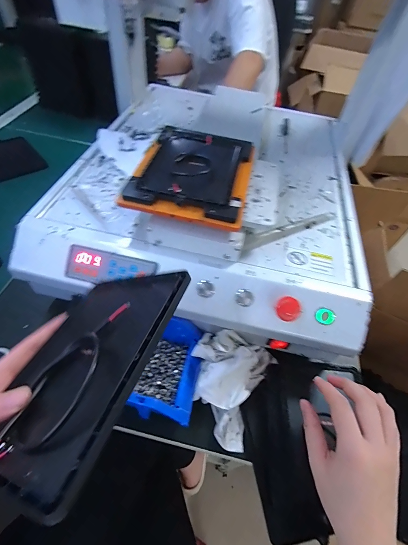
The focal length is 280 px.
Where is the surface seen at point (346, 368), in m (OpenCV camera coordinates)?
(0.206, 0.138, 0.409)

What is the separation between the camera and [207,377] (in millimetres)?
368

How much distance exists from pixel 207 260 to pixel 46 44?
95.7 centimetres

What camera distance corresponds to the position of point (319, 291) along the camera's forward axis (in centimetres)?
34.4

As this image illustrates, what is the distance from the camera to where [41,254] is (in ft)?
1.201

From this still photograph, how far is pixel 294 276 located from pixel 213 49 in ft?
3.590

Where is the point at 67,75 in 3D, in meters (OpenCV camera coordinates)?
(-0.443, -0.637, 0.917)

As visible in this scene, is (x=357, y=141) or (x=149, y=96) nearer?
(x=357, y=141)

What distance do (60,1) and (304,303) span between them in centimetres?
65.4

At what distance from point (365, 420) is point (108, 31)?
0.733 meters

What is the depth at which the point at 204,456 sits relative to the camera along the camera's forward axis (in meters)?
0.832

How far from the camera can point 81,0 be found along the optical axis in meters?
0.499

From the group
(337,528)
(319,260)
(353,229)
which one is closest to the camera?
(337,528)

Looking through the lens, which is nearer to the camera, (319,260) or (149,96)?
(319,260)

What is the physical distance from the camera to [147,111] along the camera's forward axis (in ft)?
2.034

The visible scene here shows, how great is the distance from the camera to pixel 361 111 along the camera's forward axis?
1.963 ft

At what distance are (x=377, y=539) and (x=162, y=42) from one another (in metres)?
1.966

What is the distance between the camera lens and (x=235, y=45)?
897mm

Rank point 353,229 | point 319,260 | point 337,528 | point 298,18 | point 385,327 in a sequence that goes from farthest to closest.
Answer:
point 298,18 → point 385,327 → point 353,229 → point 319,260 → point 337,528

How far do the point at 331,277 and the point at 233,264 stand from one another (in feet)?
0.414

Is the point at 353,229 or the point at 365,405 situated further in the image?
the point at 353,229

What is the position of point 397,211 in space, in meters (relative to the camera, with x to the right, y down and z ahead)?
(0.744, -0.235, 1.088)

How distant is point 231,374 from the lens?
14.50 inches
